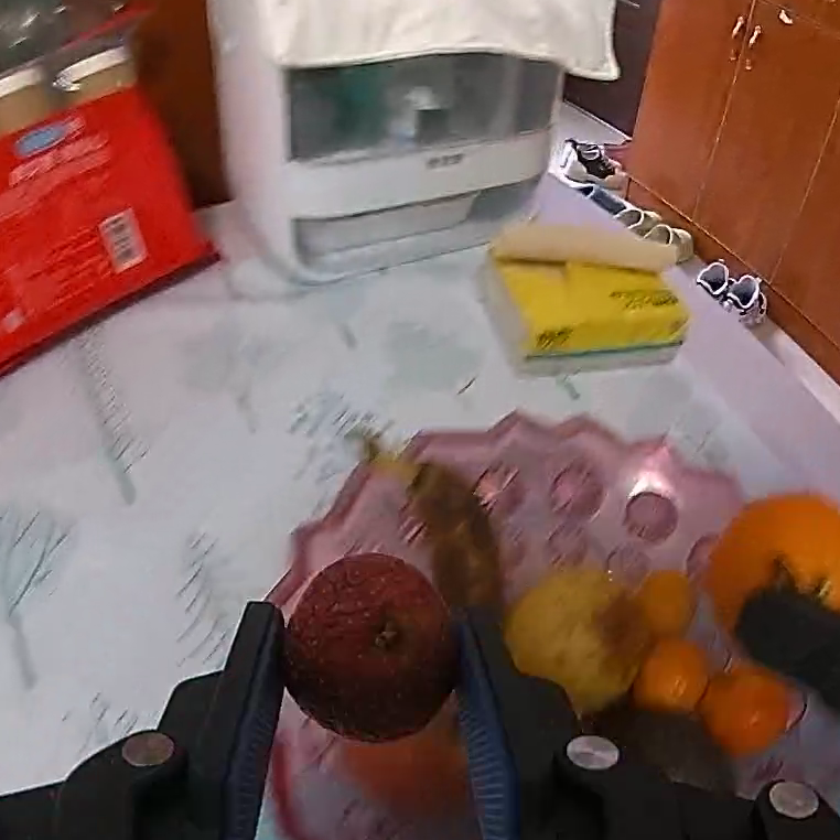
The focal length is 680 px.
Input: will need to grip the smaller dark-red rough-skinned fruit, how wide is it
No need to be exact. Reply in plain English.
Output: About 28 mm.
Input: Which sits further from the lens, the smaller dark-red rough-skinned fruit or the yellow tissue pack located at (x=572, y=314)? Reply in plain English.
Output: It would be the yellow tissue pack.
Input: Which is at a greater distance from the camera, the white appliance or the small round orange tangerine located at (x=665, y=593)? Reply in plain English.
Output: The white appliance is the farther one.
